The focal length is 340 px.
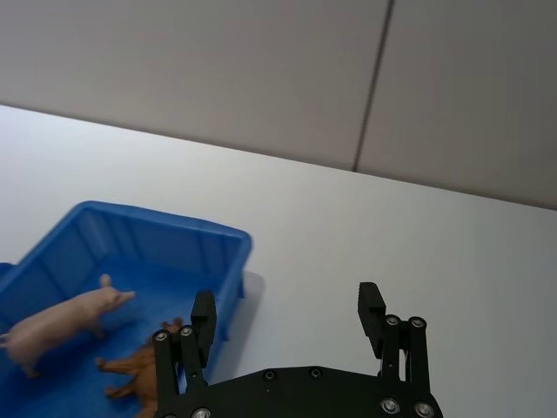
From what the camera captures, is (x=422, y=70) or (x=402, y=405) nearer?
(x=402, y=405)

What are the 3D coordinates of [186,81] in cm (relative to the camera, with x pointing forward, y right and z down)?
(49.7, -13.2, -18.6)

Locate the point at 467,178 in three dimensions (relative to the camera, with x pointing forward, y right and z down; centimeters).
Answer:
(46.7, 26.1, -4.2)

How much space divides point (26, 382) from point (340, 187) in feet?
1.29

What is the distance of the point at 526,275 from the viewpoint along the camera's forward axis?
14.62 inches

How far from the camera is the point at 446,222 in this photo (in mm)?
430

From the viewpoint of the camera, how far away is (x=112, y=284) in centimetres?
34.7

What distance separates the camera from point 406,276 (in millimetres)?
369

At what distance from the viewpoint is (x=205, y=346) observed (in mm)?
146

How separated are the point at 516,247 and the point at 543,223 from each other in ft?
0.23

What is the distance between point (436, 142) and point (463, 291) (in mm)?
197

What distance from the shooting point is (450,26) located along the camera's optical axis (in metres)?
0.36

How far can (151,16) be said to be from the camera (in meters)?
0.45

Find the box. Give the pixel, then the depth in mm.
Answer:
(175, 223), 318 mm

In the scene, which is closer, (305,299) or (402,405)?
(402,405)

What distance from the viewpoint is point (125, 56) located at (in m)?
0.50

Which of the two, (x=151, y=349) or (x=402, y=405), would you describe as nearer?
(x=402, y=405)

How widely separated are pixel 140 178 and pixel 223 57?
20.2 centimetres
